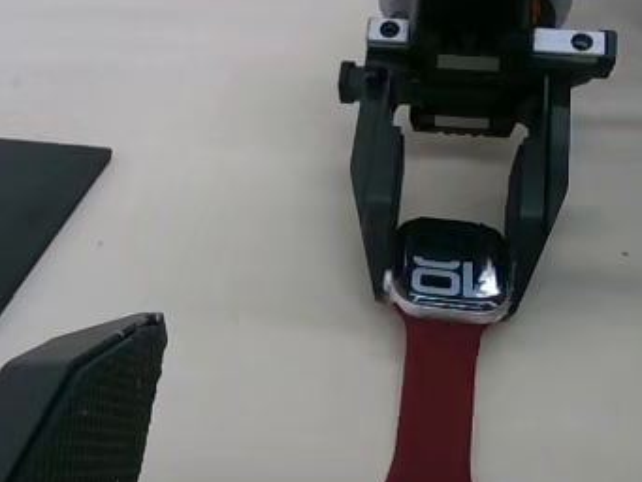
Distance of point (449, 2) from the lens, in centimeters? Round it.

Looks like 23cm.

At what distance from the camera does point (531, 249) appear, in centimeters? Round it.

About 23cm.

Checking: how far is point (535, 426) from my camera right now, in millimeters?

Roughly 209mm from the viewpoint.

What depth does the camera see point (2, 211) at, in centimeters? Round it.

The depth is 31cm.

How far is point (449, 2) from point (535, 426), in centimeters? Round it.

Around 13cm.

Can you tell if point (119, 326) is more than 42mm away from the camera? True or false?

true

